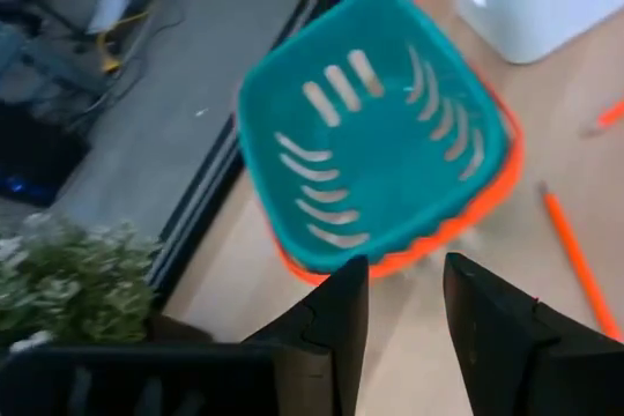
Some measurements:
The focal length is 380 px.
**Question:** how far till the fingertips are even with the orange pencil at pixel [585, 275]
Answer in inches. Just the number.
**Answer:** 4.8

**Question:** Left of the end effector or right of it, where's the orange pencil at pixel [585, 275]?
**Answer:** right

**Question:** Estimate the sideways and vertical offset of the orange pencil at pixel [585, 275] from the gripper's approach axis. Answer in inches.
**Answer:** 5.3 right and 2.7 down

